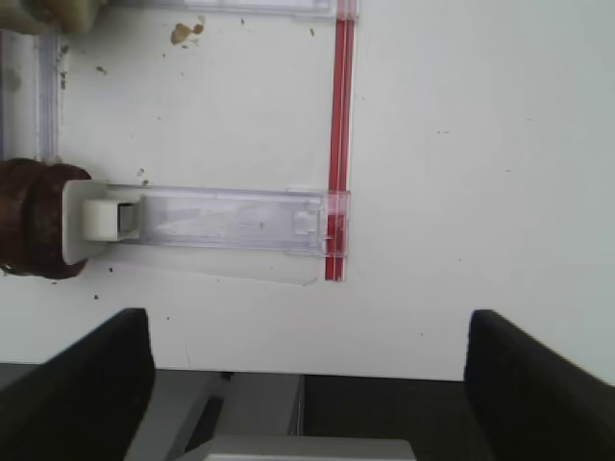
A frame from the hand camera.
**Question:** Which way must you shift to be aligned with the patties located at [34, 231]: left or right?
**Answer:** left

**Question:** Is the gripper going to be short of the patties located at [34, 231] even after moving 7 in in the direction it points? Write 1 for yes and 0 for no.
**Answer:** 0

